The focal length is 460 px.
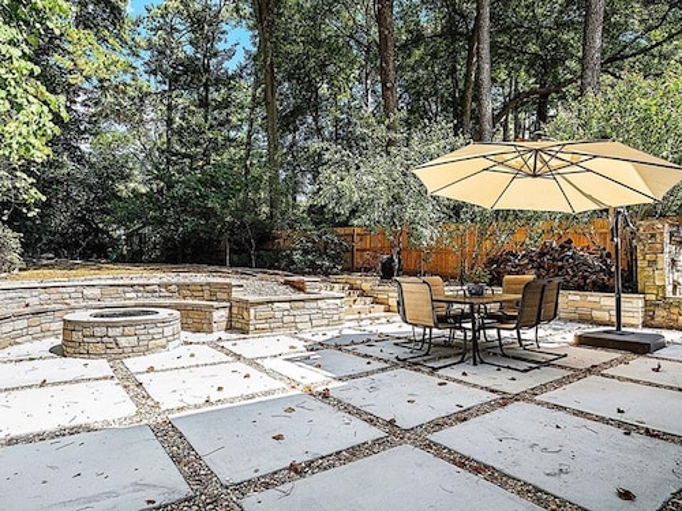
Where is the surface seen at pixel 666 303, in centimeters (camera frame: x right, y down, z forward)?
(482, 71, 714)

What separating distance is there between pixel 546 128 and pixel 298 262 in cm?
678

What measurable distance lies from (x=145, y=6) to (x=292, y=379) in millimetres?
18577

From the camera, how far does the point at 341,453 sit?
2748 mm

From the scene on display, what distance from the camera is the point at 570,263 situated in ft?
27.1

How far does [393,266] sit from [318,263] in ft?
10.0

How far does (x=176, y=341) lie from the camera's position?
18.7 feet

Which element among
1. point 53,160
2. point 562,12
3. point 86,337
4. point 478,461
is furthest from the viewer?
point 562,12

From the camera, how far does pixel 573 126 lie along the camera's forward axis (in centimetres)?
839

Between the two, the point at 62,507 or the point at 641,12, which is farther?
the point at 641,12

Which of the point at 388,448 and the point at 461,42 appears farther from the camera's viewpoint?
the point at 461,42

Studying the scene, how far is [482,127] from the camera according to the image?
1103cm

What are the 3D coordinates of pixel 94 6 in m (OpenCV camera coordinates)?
(-6.65, -6.74, 11.96)

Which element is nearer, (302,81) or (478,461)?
(478,461)

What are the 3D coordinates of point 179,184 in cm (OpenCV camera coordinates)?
(-513, -225, 1421)

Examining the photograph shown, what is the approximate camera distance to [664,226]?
7.03 m

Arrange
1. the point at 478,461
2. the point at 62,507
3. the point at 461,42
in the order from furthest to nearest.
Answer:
the point at 461,42
the point at 478,461
the point at 62,507

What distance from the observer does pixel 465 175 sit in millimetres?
5279

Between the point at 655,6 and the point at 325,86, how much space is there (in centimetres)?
1145

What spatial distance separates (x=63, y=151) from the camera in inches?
510

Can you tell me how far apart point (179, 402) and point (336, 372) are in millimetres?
1560

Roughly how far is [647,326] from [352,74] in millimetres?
15553

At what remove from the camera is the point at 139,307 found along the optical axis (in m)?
6.38
